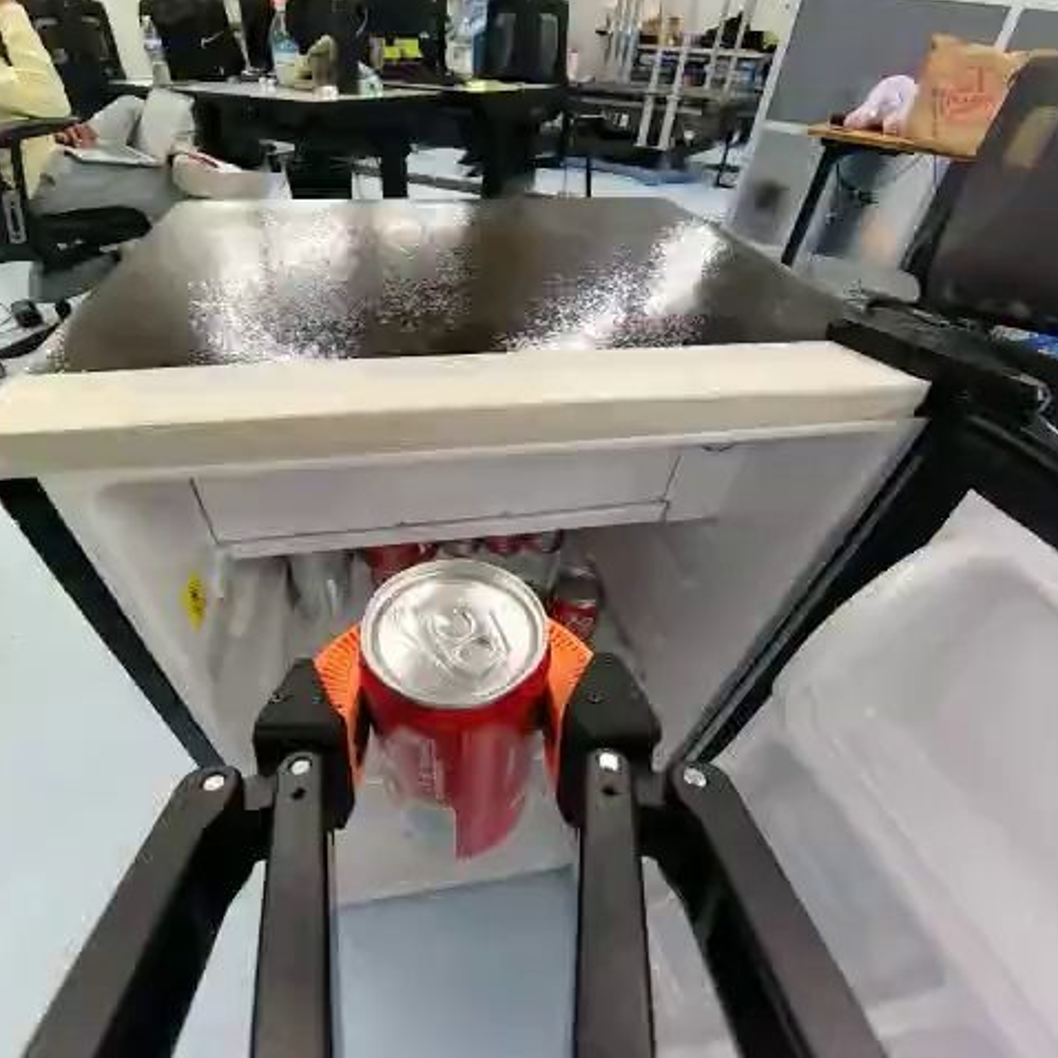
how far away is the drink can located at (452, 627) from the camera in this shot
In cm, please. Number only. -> 15.6
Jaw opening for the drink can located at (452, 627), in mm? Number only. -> 48
